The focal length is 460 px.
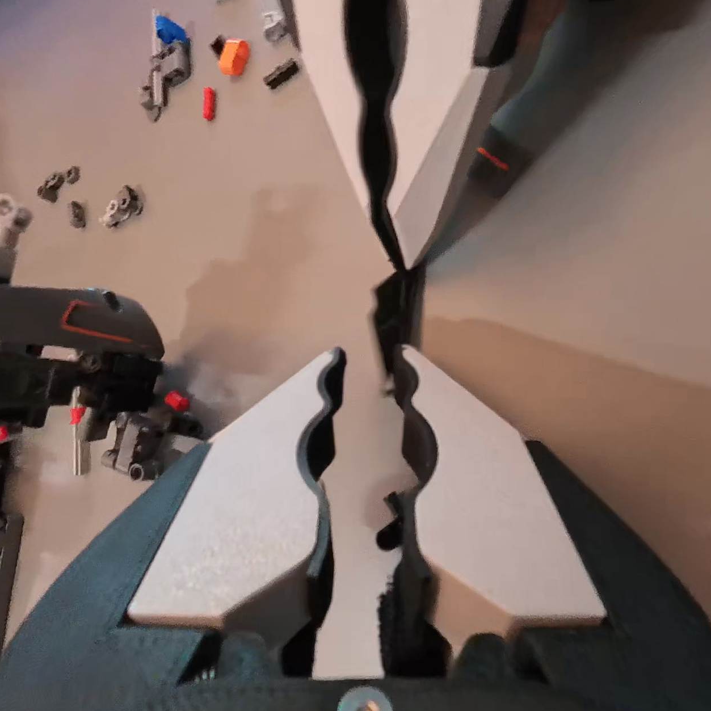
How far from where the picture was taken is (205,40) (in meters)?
0.251

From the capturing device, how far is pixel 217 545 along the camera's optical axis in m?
0.071

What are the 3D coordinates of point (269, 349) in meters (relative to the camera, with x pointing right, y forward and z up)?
(-0.036, 0.195, 0.001)

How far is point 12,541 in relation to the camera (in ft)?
0.818

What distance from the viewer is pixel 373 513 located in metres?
0.158

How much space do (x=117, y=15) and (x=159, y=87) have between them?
0.083 metres

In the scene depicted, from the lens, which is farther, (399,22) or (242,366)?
(242,366)

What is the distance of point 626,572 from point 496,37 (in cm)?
10.4

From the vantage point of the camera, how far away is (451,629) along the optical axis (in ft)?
0.218

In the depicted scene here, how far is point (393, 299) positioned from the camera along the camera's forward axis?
170mm

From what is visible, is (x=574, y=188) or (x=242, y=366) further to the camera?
(x=242, y=366)

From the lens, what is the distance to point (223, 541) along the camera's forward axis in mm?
71

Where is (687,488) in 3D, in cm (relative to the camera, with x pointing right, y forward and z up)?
(8.9, 11.7, -3.6)

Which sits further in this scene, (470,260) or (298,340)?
(298,340)

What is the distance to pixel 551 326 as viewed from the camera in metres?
0.143

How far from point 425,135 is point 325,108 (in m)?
0.036

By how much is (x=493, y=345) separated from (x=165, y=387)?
15.4 cm

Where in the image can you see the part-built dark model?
(31,326)
